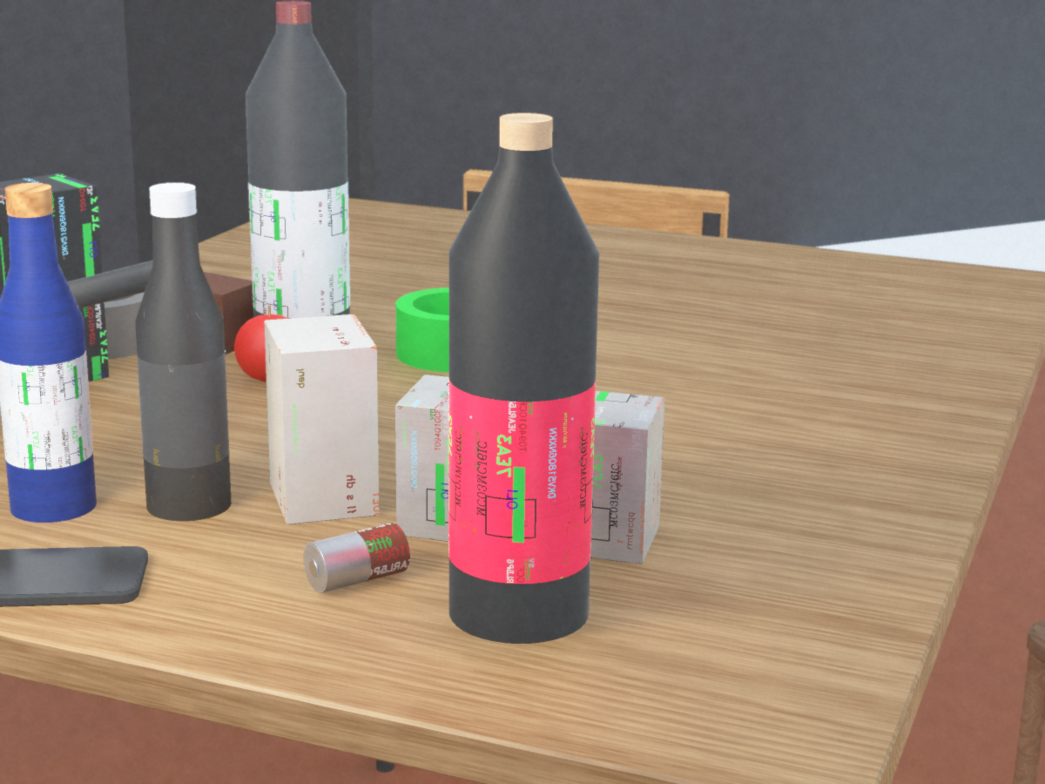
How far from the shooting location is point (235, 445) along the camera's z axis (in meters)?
1.358

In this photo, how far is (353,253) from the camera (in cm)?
192.7

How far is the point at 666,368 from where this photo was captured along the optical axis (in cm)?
155.5

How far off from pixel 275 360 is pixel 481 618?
10.37 inches

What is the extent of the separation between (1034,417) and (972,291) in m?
2.515

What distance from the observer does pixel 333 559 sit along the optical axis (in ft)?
3.602

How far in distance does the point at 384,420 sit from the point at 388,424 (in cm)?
1.1

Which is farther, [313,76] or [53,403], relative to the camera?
[313,76]

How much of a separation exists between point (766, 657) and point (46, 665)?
433mm

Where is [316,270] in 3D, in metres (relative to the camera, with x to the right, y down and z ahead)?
(-0.182, -0.108, 1.538)

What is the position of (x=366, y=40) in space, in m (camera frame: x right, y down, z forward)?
(-0.253, -0.568, 2.806)

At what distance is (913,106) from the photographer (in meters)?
5.761

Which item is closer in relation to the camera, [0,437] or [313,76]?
[0,437]

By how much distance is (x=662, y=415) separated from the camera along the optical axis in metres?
1.184

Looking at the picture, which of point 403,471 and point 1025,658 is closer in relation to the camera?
point 403,471

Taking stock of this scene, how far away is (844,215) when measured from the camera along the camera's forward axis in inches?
227.25

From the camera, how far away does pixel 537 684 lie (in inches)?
39.45

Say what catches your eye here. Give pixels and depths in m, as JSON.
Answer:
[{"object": "bottle", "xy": [43, 371], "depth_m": 1.176}]
